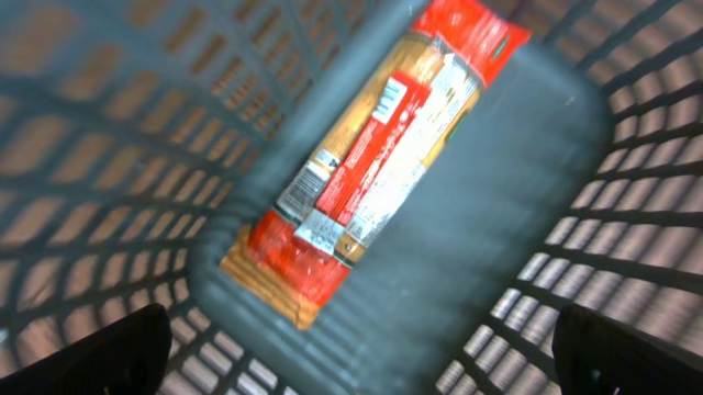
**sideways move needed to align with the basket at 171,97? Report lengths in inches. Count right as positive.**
-3.7

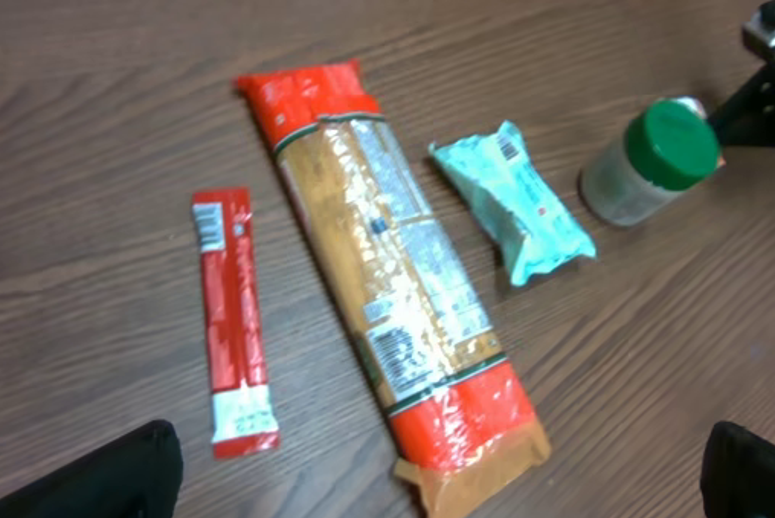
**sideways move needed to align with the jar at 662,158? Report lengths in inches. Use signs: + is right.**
6.2

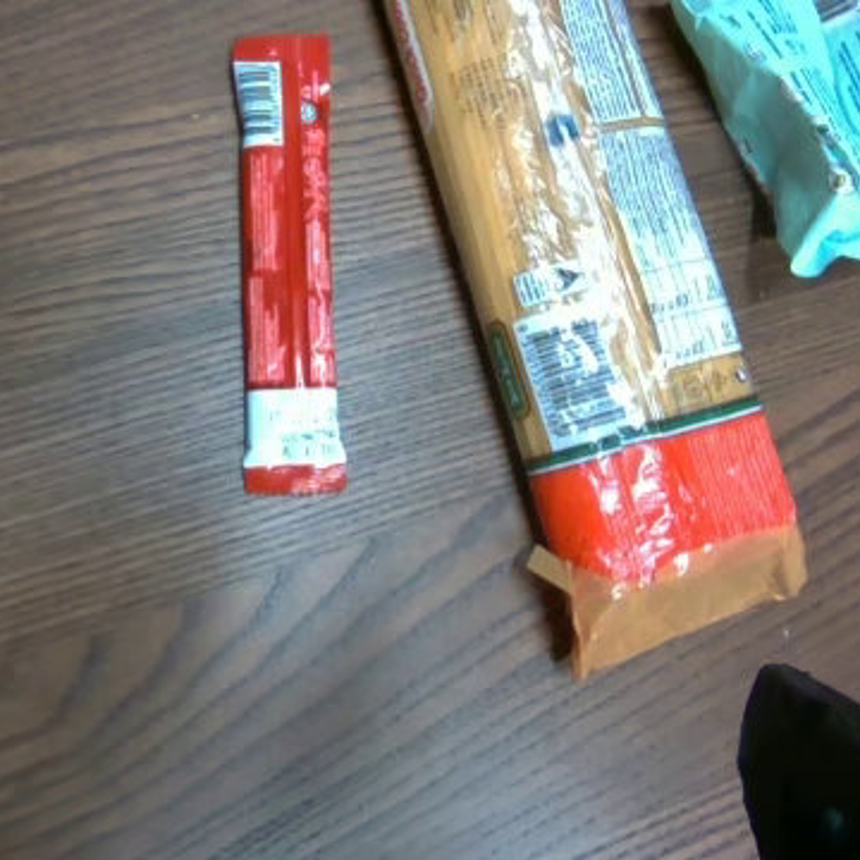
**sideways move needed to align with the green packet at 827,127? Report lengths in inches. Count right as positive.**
6.9

